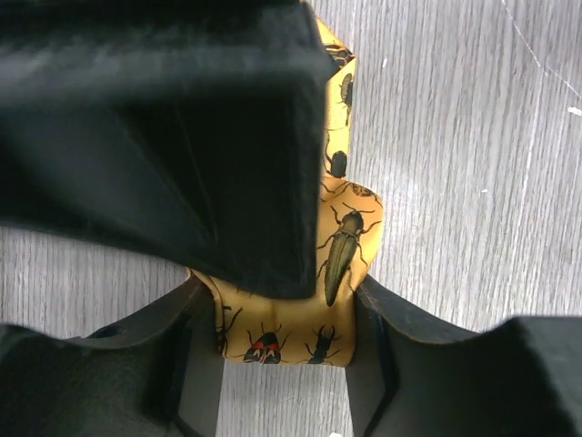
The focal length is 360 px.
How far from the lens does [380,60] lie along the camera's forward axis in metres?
0.154

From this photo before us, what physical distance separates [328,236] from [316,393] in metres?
0.095

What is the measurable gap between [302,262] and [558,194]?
0.455 ft

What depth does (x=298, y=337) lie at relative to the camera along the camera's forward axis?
0.112 m

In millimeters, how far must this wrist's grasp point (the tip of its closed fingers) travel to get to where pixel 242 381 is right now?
61

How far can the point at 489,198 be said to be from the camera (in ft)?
0.528

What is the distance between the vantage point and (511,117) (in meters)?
0.158

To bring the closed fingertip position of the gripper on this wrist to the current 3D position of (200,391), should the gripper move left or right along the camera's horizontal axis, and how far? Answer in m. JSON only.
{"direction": "left", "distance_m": 0.020}

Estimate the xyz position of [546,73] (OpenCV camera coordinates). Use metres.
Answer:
(0.113, -0.065, 0.157)

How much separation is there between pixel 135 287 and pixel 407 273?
123 millimetres

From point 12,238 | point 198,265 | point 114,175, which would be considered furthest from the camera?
point 12,238

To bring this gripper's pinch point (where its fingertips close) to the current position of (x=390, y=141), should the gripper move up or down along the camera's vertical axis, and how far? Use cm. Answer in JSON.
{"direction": "up", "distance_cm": 5.3}

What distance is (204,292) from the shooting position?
0.102 m

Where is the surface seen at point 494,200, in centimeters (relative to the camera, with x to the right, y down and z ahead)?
(9.2, -0.9, 16.1)

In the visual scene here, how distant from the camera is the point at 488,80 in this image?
15.6 cm

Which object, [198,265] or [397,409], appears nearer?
[397,409]

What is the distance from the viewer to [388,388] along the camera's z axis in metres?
0.071

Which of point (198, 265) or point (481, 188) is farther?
point (481, 188)

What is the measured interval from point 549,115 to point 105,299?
21.6cm

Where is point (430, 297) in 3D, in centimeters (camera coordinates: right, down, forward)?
(6.4, 3.5, 16.4)

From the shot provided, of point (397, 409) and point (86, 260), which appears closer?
point (397, 409)

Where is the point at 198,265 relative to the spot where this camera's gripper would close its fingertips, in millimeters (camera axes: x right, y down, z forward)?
(-22, -6, -53)

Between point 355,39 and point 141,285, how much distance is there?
14.3 centimetres

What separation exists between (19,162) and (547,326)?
0.083m

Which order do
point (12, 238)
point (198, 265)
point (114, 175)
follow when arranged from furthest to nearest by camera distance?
point (12, 238) → point (198, 265) → point (114, 175)

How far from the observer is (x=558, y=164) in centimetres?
16.1

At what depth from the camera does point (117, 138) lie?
0.203 feet
